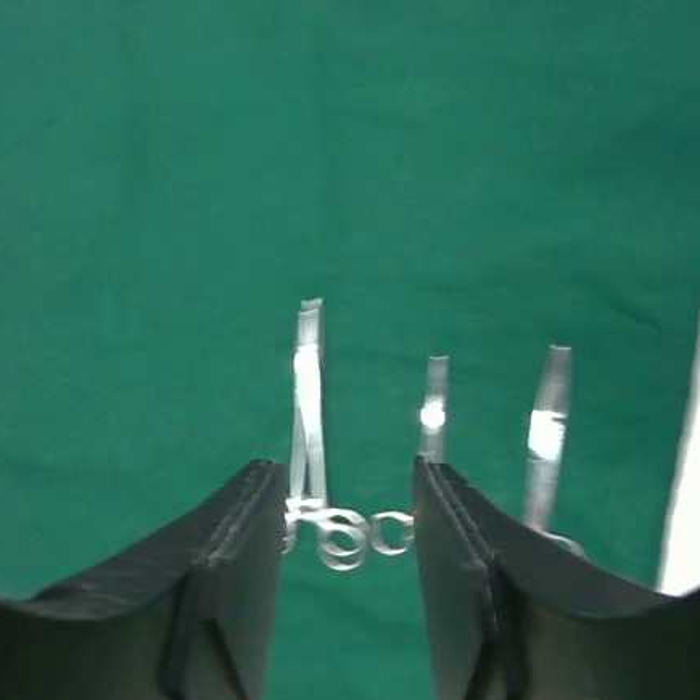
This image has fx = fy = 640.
Query: Tell me the along-axis distance from the gripper's tips to the cloth seen at (x=490, y=181).
(A) 32.3 cm (B) 19.2 cm (C) 54.3 cm (D) 91.3 cm
Result: B
Query: Left of the end effector or right of it, where's the cloth seen at (x=490, y=181)?
(A) left (B) right
Result: B
